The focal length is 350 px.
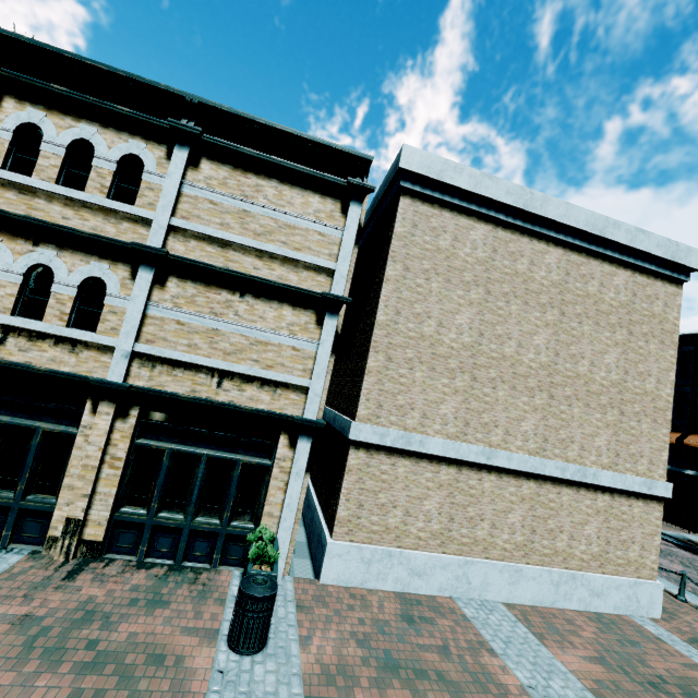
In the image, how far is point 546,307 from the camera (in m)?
9.49

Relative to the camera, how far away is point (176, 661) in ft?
16.1

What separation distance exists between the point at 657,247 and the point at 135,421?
14.4 meters

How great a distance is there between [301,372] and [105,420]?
157 inches

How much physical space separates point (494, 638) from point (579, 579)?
3637 mm

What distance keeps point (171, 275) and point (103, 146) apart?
3069mm

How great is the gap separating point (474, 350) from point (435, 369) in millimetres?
1196

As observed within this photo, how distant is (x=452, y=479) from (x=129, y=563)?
713cm

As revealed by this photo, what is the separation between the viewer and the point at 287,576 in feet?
24.8

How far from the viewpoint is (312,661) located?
5398 millimetres

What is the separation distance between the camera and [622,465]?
959cm

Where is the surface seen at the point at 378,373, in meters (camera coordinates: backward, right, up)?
(-8.36, 0.72, -0.59)

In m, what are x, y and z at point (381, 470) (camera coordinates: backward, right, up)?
(-8.17, 0.75, -2.85)

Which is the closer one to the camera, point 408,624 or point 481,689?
point 481,689

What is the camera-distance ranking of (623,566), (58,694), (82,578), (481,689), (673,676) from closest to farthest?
(58,694) → (481,689) → (82,578) → (673,676) → (623,566)

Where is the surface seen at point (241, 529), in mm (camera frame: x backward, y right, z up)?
(-7559, -2327, -3909)

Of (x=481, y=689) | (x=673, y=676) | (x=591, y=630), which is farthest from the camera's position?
(x=591, y=630)

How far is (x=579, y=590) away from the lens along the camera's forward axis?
8883 millimetres

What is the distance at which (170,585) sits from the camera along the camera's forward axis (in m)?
6.50

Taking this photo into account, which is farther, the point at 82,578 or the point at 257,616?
the point at 82,578

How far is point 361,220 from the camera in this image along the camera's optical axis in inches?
348

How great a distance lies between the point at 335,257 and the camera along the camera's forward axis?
328 inches
